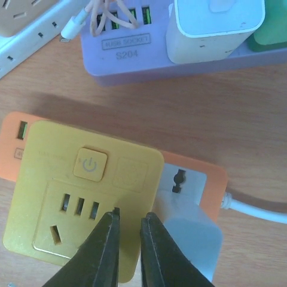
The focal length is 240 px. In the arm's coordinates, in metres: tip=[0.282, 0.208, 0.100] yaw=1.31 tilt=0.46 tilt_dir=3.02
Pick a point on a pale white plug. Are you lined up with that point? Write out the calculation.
Pale white plug: at (187, 239)
Where the gripper would land: (130, 225)
Offset right in the picture ≈ 0.025 m
Offset up in the picture ≈ -0.009 m
Picture right, in the arm's axes = (cos(yaw), sin(yaw)) = (cos(1.31), sin(1.31)) = (0.258, 0.966)
Picture up, in the arm's axes = (-sin(yaw), cos(yaw)) = (-0.966, 0.258)
Move = offset right · picture right + offset up · picture up = 0.025 · (0.258, 0.966) + (-0.009) · (-0.966, 0.258) = (0.015, 0.022) m
Target = tip + move = (0.282, 0.208) + (0.015, 0.022) = (0.297, 0.230) m
Distance to move = √(0.015² + 0.022²) = 0.027 m
Lined up (within 0.02 m)? 0.027 ≥ 0.02, so no
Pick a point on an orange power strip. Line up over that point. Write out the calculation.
Orange power strip: at (211, 179)
Where the gripper would land: (130, 225)
Offset right in the picture ≈ 0.049 m
Offset up in the picture ≈ 0.010 m
Picture right, in the arm's axes = (cos(yaw), sin(yaw)) = (cos(1.31), sin(1.31)) = (0.258, 0.966)
Picture up, in the arm's axes = (-sin(yaw), cos(yaw)) = (-0.966, 0.258)
Move = offset right · picture right + offset up · picture up = 0.049 · (0.258, 0.966) + 0.010 · (-0.966, 0.258) = (0.003, 0.050) m
Target = tip + move = (0.282, 0.208) + (0.003, 0.050) = (0.285, 0.258) m
Distance to move = √(0.003² + 0.050²) = 0.050 m
Lined up to begin with (within 0.02 m)? 0.050 ≥ 0.02, so no
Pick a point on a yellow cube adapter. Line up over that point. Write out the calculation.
Yellow cube adapter: at (83, 197)
Where the gripper would land: (130, 225)
Offset right in the picture ≈ -0.020 m
Offset up in the picture ≈ 0.011 m
Picture right, in the arm's axes = (cos(yaw), sin(yaw)) = (cos(1.31), sin(1.31)) = (0.258, 0.966)
Picture up, in the arm's axes = (-sin(yaw), cos(yaw)) = (-0.966, 0.258)
Move = offset right · picture right + offset up · picture up = -0.020 · (0.258, 0.966) + 0.011 · (-0.966, 0.258) = (-0.016, -0.016) m
Target = tip + move = (0.282, 0.208) + (-0.016, -0.016) = (0.266, 0.192) m
Distance to move = √((-0.016)² + (-0.016)²) = 0.023 m
Lined up to begin with (within 0.02 m)? 0.023 ≥ 0.02, so no
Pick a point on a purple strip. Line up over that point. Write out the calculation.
Purple strip: at (143, 66)
Where the gripper would land: (130, 225)
Offset right in the picture ≈ 0.004 m
Offset up in the picture ≈ 0.085 m
Picture right, in the arm's axes = (cos(yaw), sin(yaw)) = (cos(1.31), sin(1.31)) = (0.258, 0.966)
Picture up, in the arm's axes = (-sin(yaw), cos(yaw)) = (-0.966, 0.258)
Move = offset right · picture right + offset up · picture up = 0.004 · (0.258, 0.966) + 0.085 · (-0.966, 0.258) = (-0.081, 0.026) m
Target = tip + move = (0.282, 0.208) + (-0.081, 0.026) = (0.201, 0.234) m
Distance to move = √((-0.081)² + 0.026²) = 0.085 m
Lined up to begin with (within 0.02 m)? 0.085 ≥ 0.02, so no
